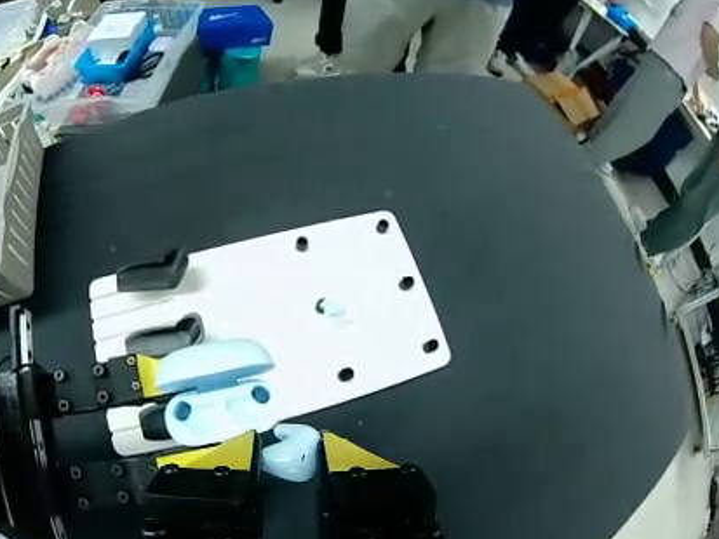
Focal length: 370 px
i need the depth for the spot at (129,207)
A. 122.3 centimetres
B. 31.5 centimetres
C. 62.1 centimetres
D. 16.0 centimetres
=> B.
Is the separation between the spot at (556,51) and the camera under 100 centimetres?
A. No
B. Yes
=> A.
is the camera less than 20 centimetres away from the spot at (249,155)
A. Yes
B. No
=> B.
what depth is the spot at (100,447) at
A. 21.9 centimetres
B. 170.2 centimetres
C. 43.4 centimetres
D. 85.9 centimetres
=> A.
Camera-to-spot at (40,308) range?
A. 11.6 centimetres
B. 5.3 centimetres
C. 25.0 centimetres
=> C.
